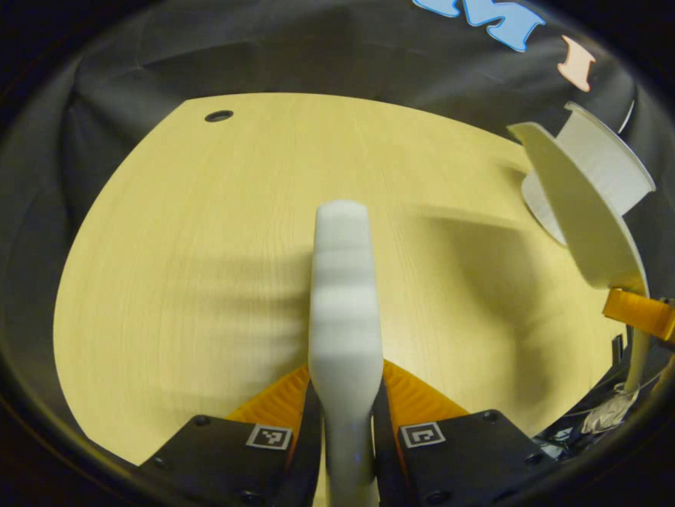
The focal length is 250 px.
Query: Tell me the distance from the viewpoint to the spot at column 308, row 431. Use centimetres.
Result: 6.7 cm
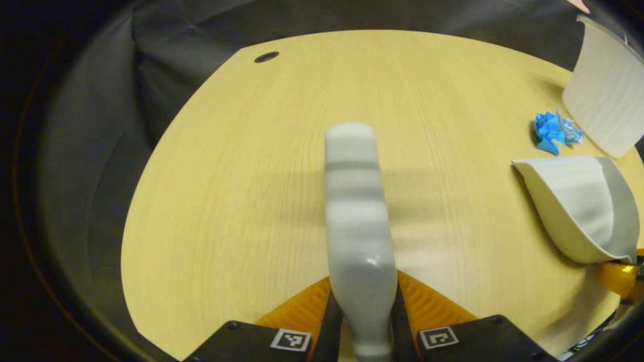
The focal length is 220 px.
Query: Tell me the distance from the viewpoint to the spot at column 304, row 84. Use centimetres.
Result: 29.0 cm
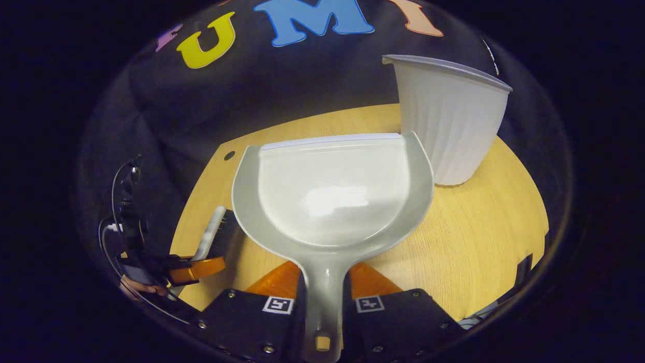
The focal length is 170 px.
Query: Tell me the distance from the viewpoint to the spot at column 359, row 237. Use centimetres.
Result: 14.3 cm
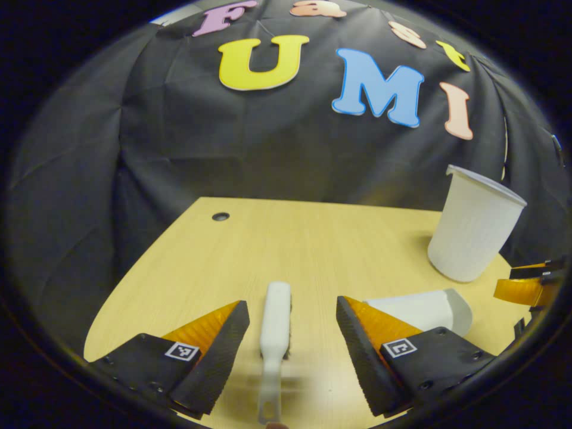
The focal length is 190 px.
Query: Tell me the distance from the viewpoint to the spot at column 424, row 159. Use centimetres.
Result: 54.6 cm
